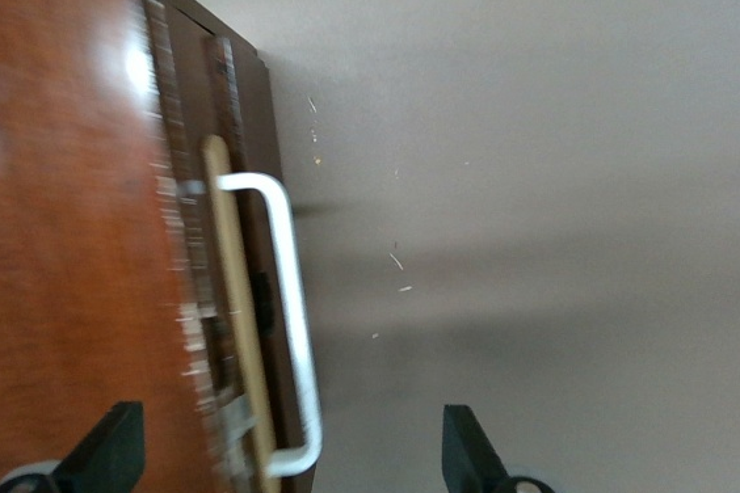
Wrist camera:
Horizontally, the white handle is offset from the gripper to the left.
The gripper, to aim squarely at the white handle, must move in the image down.
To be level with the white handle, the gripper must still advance ten centimetres.
